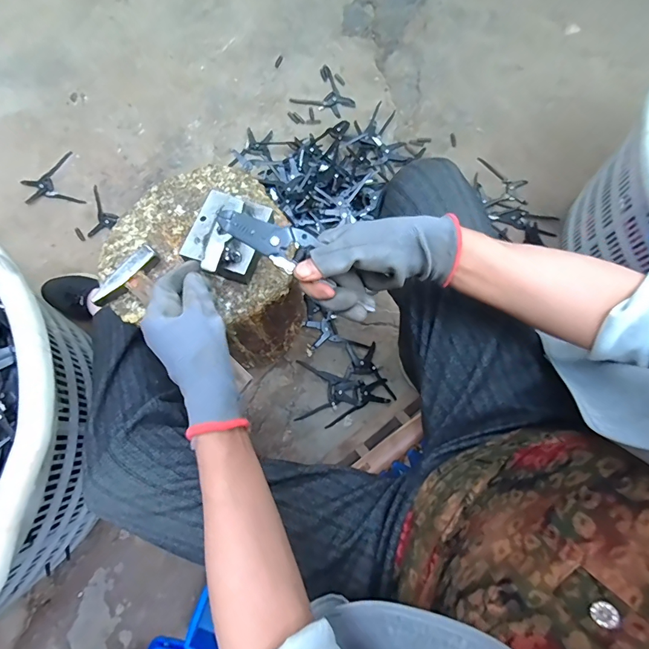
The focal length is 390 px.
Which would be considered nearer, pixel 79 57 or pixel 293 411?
pixel 293 411

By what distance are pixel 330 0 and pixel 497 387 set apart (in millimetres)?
1102

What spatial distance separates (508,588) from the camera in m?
0.228

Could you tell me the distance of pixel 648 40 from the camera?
3.120ft

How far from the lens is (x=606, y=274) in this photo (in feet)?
1.054

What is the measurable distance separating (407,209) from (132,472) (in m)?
0.416

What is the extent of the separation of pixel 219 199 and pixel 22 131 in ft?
2.690

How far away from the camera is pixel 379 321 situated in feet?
2.578

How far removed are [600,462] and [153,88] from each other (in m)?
1.133

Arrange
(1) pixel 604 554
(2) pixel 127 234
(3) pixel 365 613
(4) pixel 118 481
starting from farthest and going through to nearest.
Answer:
(2) pixel 127 234 → (4) pixel 118 481 → (3) pixel 365 613 → (1) pixel 604 554

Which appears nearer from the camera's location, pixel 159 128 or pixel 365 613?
pixel 365 613

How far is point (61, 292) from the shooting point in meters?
0.728

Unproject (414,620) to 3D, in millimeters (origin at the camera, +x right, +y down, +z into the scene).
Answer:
(60, 198, 257)

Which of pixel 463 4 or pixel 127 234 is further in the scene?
pixel 463 4

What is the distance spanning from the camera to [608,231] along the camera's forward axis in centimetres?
67.2

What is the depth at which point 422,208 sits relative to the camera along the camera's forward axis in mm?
425

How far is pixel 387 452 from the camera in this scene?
517mm

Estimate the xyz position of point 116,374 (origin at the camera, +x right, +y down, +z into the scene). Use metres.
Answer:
(-0.294, 0.070, 0.543)

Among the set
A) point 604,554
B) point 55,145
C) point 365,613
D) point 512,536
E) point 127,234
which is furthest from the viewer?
point 55,145

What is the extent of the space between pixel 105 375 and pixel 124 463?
0.157 m

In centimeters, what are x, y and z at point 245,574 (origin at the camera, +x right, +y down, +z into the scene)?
(-5.6, 17.7, 27.3)

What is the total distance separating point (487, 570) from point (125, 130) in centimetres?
108.1

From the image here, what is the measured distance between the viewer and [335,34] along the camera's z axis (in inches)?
38.46
